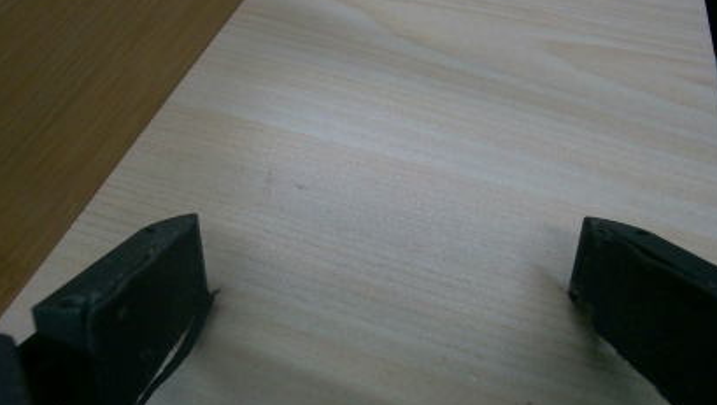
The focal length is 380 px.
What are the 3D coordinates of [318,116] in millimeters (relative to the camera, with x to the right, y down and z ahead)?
(-15, -32, 140)

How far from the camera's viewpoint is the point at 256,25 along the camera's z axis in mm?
163

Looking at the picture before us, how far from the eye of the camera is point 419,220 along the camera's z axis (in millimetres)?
121

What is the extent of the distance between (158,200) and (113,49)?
4.9cm

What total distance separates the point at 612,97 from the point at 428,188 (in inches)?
3.27

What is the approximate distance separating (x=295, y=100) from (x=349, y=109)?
0.069 feet

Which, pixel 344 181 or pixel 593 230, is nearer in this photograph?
pixel 593 230

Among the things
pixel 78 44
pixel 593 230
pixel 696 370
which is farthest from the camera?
pixel 78 44

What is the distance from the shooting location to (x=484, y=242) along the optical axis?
0.117m

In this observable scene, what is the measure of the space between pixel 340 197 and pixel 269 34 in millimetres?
85

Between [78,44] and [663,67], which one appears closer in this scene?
[78,44]

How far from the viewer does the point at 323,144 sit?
134 mm

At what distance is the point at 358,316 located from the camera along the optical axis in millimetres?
107

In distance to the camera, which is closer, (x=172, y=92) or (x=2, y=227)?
(x=2, y=227)

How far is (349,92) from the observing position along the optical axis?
14.6cm

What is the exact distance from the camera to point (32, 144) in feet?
0.333

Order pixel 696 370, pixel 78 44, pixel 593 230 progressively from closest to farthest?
1. pixel 696 370
2. pixel 593 230
3. pixel 78 44

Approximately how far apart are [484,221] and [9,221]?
0.444 ft

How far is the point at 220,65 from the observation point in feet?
0.498

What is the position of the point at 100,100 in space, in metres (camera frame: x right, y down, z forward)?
(-0.080, -0.032, 0.117)

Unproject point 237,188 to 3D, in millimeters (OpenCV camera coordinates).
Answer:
(-40, -5, 126)

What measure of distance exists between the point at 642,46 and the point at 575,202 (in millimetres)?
86

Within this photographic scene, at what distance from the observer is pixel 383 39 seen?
15.9cm
